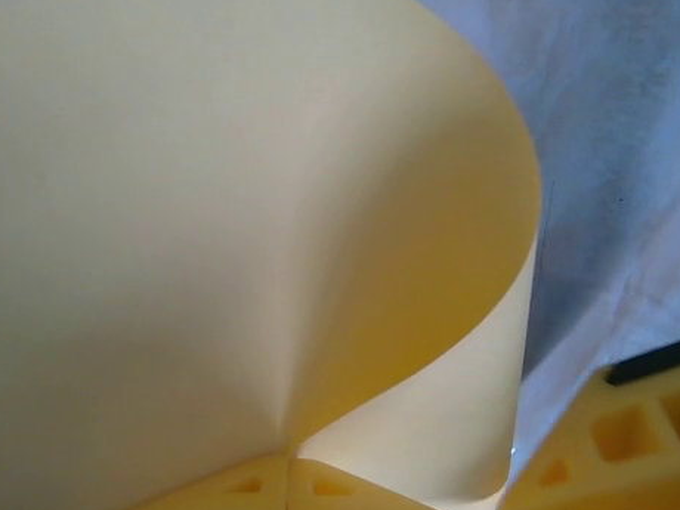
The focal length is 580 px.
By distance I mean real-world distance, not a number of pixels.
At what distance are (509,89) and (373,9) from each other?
0.127 ft

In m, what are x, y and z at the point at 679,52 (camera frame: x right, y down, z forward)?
(0.084, -0.051, 0.155)

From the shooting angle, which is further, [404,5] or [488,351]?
[488,351]

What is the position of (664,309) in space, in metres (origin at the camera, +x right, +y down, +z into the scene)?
(0.120, 0.021, 0.227)

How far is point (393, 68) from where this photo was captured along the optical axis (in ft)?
0.266

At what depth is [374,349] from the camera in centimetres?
9.8

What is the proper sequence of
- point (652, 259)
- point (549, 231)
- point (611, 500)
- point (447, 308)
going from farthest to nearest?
1. point (652, 259)
2. point (549, 231)
3. point (447, 308)
4. point (611, 500)

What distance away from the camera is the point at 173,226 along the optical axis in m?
0.063

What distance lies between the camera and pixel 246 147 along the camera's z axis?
0.220 ft

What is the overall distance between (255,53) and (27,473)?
0.052 metres

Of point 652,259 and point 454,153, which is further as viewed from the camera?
point 652,259

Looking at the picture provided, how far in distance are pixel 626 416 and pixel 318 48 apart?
7.8 centimetres

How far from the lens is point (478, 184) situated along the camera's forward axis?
0.107m

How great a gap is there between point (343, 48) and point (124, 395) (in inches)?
1.95

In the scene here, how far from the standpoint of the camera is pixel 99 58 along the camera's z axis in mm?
52

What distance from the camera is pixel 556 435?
10.6 centimetres

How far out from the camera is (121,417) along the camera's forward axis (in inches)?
2.56

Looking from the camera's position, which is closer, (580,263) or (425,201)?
(425,201)

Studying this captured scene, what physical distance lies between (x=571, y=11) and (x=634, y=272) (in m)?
0.103

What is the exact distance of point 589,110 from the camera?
12.9 centimetres

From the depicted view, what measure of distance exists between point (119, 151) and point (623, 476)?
0.085m

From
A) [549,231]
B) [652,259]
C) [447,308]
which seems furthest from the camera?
[652,259]

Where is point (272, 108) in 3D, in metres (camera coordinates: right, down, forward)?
(-0.008, -0.017, 0.068)
